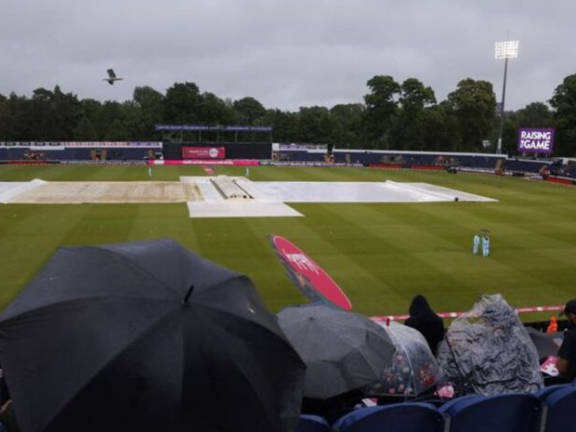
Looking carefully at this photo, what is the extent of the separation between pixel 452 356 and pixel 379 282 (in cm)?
1102

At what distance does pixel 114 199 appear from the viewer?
1319 inches

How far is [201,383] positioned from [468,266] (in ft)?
56.8

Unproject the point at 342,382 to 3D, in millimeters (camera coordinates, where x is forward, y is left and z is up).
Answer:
(4906, -513, -1571)

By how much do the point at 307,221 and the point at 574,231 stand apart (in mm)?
12997

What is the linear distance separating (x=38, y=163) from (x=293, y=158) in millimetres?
33424

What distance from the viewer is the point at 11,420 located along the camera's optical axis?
11.3ft

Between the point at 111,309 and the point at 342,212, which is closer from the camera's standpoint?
the point at 111,309

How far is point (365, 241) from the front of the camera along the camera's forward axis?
22539 mm

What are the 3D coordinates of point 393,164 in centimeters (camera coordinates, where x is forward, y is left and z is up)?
(6927, -1406, 681)

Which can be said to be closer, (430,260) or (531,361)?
(531,361)

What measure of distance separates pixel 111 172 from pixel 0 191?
1779cm

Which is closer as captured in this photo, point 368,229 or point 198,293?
point 198,293

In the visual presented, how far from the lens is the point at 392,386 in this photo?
18.2ft

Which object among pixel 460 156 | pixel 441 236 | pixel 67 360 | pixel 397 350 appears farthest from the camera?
pixel 460 156

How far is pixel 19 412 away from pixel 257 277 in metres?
14.2

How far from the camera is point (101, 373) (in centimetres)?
276

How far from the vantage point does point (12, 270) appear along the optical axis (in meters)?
17.1

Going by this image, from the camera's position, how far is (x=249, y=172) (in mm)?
54861

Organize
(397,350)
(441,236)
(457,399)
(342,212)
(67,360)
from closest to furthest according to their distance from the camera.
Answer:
(67,360), (457,399), (397,350), (441,236), (342,212)

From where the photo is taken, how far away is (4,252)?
19465 millimetres

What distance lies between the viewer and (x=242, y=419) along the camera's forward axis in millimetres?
3055

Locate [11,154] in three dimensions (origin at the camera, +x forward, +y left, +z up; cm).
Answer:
(6630, 3556, 789)
